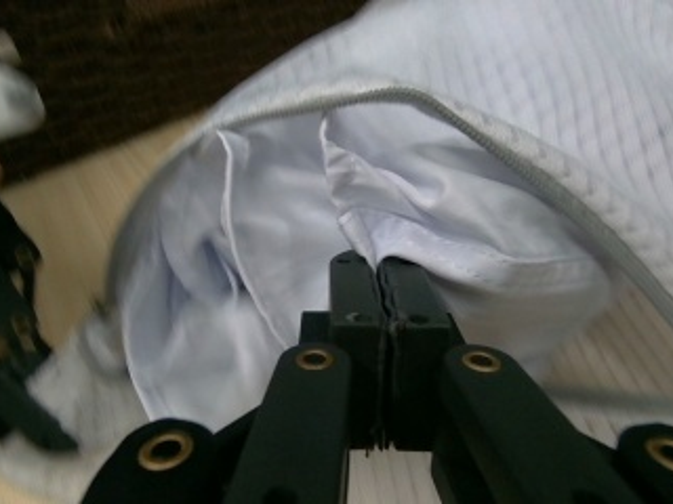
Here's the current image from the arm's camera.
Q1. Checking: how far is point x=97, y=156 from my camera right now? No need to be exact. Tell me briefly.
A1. Somewhere near 276 millimeters.

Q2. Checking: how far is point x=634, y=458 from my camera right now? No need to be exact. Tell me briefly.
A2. Somewhere near 53 millimeters.

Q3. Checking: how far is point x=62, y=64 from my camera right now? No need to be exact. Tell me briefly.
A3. Somewhere near 235 millimeters.

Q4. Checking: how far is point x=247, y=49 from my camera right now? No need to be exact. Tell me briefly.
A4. Somewhere near 286 millimeters.

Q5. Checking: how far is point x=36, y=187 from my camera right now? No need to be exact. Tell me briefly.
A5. Somewhere near 261 millimeters.

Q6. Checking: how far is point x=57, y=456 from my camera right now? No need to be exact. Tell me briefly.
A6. Somewhere near 152 millimeters.

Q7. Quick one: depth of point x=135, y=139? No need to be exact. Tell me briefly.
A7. I'd estimate 284 millimeters.

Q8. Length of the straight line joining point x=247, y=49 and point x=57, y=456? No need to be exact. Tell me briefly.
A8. ~242 millimeters

